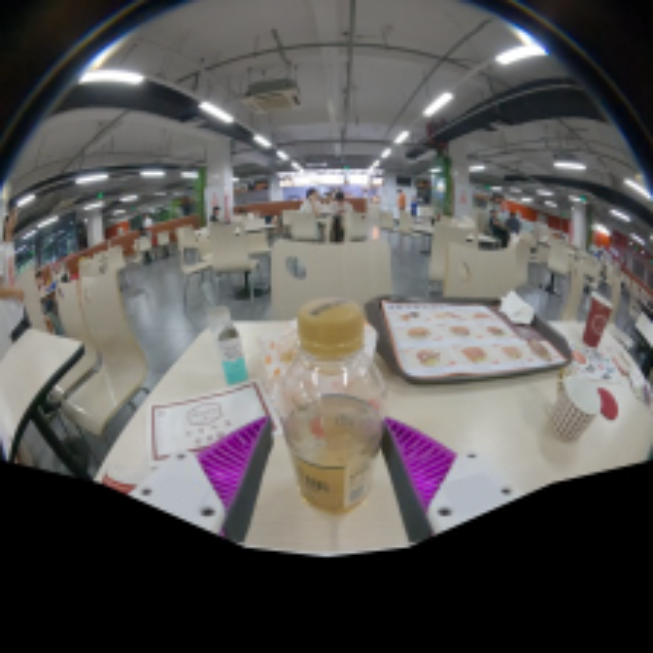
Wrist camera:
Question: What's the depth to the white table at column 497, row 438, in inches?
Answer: around 8.9 inches

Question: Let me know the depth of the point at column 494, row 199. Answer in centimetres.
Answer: around 541.3 centimetres

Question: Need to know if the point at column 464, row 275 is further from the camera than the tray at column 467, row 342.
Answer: yes

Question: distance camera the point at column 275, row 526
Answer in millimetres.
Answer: around 161 millimetres

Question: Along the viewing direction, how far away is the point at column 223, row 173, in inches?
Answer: around 205.8 inches

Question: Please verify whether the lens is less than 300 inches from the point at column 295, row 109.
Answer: yes

